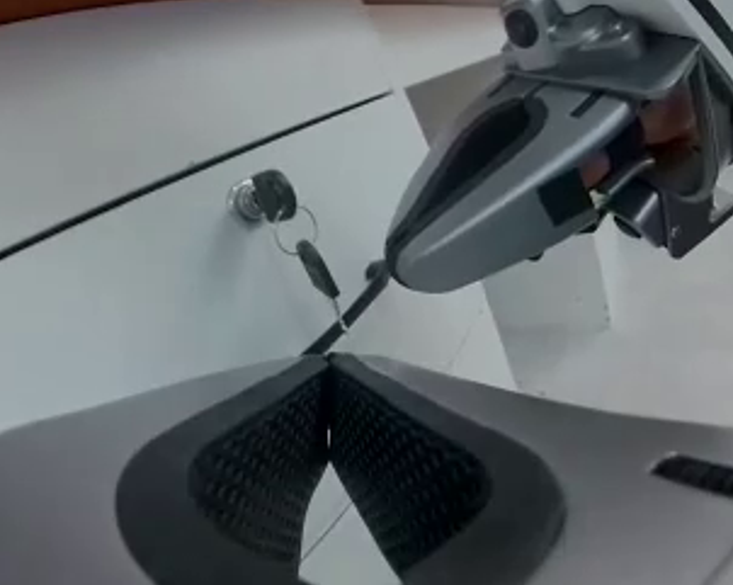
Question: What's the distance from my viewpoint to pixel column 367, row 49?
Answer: Roughly 211 mm from the viewpoint.

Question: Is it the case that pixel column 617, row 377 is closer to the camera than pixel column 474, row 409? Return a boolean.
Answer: false

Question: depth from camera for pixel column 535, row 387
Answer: That's 813 mm.

